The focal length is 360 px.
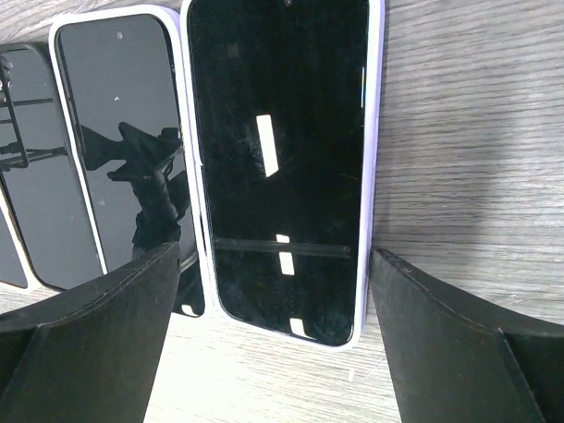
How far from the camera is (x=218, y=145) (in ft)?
0.49

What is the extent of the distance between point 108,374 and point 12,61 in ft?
0.57

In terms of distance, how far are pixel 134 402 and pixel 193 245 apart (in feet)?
0.26

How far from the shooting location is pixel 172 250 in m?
0.14

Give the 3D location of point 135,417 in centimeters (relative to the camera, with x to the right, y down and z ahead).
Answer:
(-4.3, 6.1, 10.6)

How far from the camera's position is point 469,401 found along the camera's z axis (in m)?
0.07

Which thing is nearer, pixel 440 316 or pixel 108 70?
pixel 440 316

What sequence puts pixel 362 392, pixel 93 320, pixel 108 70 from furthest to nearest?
pixel 362 392, pixel 108 70, pixel 93 320

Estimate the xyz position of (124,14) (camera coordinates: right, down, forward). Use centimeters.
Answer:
(-6.4, -8.0, 14.5)

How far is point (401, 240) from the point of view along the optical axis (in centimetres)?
14.3

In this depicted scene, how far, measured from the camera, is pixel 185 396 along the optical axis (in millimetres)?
241

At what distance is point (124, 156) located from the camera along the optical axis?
171mm

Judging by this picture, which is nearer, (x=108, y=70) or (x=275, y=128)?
(x=275, y=128)

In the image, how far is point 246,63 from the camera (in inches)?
5.21

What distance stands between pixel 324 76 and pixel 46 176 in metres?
0.17

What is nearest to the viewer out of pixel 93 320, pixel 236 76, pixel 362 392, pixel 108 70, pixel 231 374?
pixel 93 320

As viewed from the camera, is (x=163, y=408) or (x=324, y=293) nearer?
(x=324, y=293)

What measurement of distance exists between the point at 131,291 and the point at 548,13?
0.468ft

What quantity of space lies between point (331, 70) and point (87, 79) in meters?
0.12

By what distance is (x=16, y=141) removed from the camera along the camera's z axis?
202 millimetres

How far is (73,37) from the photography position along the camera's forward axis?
6.29 inches

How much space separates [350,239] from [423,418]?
65mm

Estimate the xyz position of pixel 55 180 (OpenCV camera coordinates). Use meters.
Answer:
(-0.127, -0.017, 0.200)
